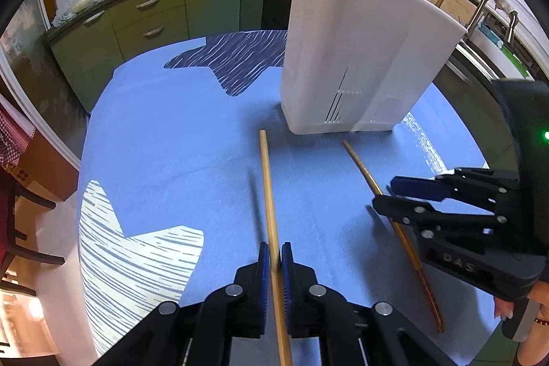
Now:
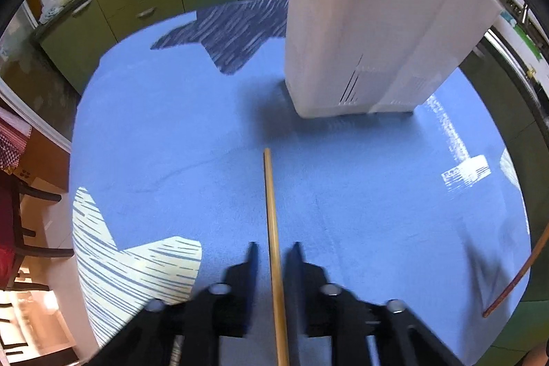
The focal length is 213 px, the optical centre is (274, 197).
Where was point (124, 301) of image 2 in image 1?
[124, 285]
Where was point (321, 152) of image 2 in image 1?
[309, 163]
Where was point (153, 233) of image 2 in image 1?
[159, 223]
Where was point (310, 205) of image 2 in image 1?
[299, 205]
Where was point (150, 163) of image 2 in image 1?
[161, 165]
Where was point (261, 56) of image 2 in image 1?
[261, 81]
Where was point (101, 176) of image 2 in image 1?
[113, 172]
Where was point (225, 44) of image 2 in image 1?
[230, 69]
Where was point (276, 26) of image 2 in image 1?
[275, 56]
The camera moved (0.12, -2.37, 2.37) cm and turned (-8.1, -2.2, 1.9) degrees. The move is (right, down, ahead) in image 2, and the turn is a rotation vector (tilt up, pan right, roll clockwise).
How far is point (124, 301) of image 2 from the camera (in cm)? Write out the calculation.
Match in image 1: (124, 285)
Lens distortion: too large to triangulate
Estimated depth ≈ 11.8 cm
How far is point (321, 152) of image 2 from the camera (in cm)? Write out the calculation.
Match in image 1: (309, 163)
Lens distortion: small
Corrected for the turn = (309, 163) rotated by (8.1, 2.2, -1.9) degrees = (317, 129)
Disparity in y = 129 − 152 = -23 px
Pixels from centre = 129 − 197 = -68 px
Depth = (focal length × move down − pixels from centre × move ahead) ÷ disparity = (213 × (-2.37) − (-68) × 2.37) ÷ (-23) = (-504.81 − (-161.16)) ÷ (-23) = -343.65 ÷ (-23) = 14.9 cm
